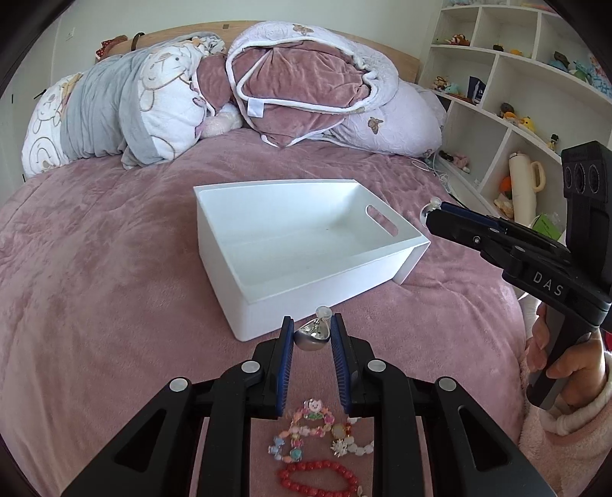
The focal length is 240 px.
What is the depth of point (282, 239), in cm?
38.5
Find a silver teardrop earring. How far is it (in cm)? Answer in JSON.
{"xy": [313, 334], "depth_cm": 11.7}
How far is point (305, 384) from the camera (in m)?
0.23
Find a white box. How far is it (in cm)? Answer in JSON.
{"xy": [245, 291], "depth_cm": 17.0}
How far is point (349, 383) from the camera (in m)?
0.07
